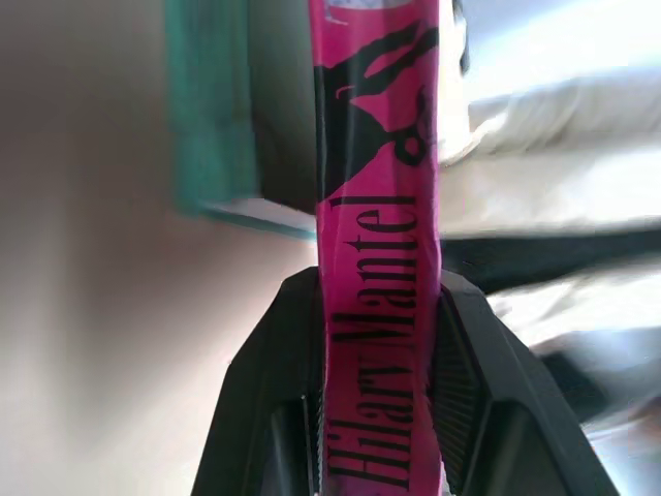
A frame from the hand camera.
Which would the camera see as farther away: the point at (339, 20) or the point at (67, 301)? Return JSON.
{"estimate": "point at (67, 301)"}
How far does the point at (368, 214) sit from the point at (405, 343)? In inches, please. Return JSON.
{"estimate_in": 1.0}
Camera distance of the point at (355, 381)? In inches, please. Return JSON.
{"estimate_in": 3.2}
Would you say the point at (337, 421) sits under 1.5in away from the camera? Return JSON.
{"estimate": false}
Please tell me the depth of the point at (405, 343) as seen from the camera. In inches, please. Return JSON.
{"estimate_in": 3.0}
